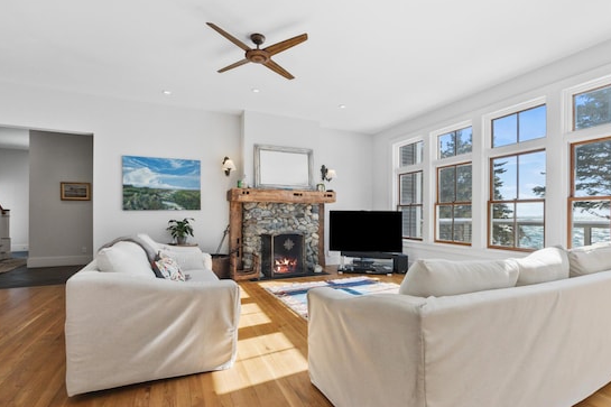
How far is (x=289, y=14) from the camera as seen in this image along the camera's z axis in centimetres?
294

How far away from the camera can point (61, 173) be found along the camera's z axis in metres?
6.60

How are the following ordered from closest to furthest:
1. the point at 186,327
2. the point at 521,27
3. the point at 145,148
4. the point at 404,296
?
the point at 404,296
the point at 186,327
the point at 521,27
the point at 145,148

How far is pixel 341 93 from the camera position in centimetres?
490

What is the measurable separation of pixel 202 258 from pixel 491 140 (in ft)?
14.7

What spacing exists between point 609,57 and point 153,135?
6101 mm

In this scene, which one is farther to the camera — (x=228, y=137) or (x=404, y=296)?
(x=228, y=137)

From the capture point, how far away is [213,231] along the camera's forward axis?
226 inches

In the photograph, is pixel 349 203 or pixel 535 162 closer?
pixel 535 162

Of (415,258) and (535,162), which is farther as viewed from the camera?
(415,258)

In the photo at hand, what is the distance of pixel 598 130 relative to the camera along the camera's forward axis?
11.6ft

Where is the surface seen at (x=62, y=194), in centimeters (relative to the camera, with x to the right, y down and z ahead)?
(-489, -18, 659)

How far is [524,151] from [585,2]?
6.45ft

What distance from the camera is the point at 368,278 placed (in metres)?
5.33

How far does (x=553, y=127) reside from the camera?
3949 millimetres

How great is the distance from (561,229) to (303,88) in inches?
149

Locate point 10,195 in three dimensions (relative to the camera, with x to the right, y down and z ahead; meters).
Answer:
(-7.93, -0.21, 8.85)

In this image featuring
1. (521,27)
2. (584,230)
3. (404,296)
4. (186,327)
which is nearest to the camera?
(404,296)

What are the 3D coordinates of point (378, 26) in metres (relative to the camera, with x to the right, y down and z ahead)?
(0.70, -1.70, 3.13)

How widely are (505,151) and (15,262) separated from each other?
30.8 ft

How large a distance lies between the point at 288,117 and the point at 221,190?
1.83 metres

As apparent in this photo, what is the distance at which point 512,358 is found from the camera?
4.65 ft

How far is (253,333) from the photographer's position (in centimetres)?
295
